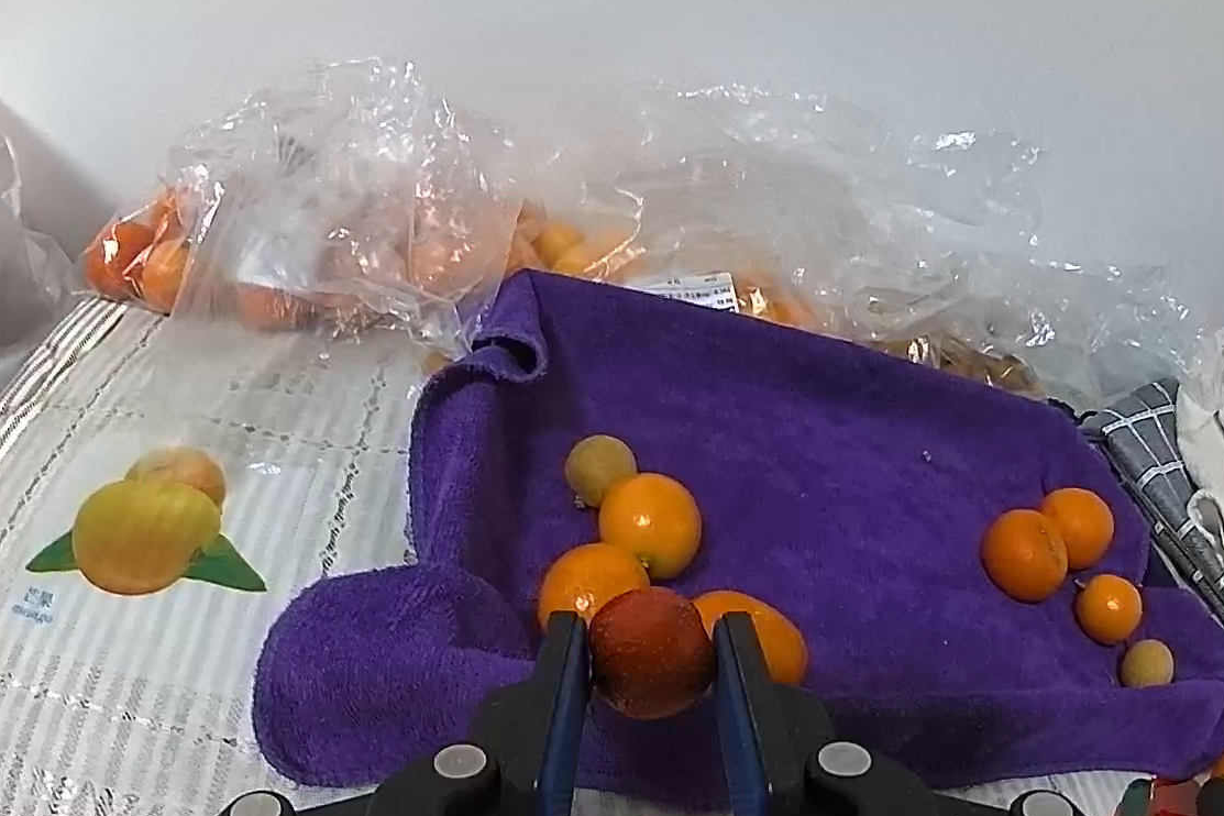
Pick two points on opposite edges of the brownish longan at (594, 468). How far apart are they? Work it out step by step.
Real size ~ 2.4 cm
Edges: (570, 489), (624, 444)
Size in the image = sqrt((624 - 570)**2 + (489 - 444)**2) = 70 px
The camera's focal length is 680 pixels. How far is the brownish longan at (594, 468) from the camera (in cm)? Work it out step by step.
Distance from the camera = focal length * real size / size in the image = 680 * 2.4 / 70 = 23.3 cm
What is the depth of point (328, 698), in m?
0.138
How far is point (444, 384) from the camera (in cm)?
21.5
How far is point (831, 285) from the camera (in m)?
0.346
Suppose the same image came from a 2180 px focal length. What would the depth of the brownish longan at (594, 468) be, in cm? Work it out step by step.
Distance from the camera = focal length * real size / size in the image = 2180 * 2.4 / 70 = 74.7 cm
